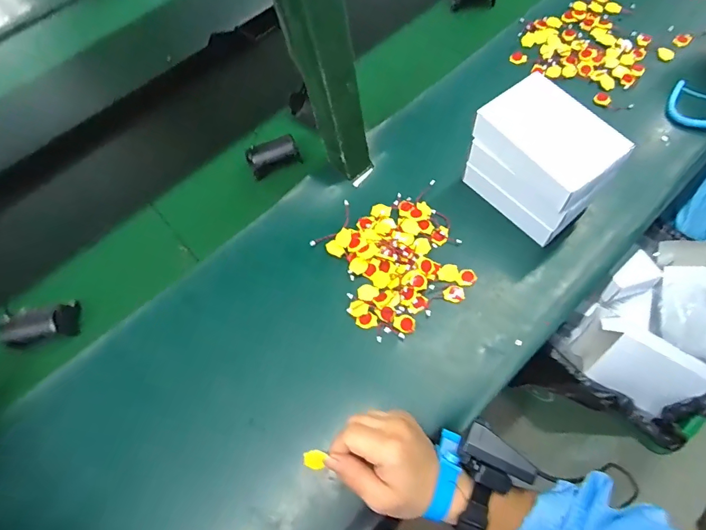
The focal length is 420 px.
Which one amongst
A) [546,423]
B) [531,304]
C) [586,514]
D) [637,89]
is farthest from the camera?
[546,423]

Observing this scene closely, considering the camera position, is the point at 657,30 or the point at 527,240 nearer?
the point at 527,240

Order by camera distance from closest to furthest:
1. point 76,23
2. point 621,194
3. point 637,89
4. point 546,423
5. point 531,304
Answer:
point 531,304 < point 621,194 < point 637,89 < point 76,23 < point 546,423

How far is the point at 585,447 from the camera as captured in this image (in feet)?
3.316

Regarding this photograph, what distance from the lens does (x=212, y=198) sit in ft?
2.038

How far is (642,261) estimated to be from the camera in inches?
23.43

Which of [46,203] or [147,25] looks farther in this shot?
[147,25]

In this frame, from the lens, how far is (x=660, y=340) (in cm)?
61.0

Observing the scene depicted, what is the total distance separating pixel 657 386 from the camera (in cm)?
59.0

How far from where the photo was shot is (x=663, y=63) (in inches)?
23.68

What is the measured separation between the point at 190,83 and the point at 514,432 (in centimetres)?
109.2

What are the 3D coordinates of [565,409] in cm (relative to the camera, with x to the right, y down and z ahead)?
(52.9, 35.9, 100.0)

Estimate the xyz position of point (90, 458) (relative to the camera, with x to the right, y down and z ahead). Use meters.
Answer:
(-0.282, 0.209, 0.482)

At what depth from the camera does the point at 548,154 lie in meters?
0.417

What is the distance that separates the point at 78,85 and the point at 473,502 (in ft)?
3.180

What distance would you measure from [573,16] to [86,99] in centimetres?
91.1

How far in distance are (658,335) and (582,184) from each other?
1.256ft

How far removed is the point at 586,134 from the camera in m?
0.419

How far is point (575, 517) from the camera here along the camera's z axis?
34.5cm

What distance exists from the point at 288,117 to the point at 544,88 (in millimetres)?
379

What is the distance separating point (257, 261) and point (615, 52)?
2.033ft

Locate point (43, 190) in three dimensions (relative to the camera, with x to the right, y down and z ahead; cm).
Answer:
(-44.2, -10.8, 64.7)

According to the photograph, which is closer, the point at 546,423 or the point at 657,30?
the point at 657,30
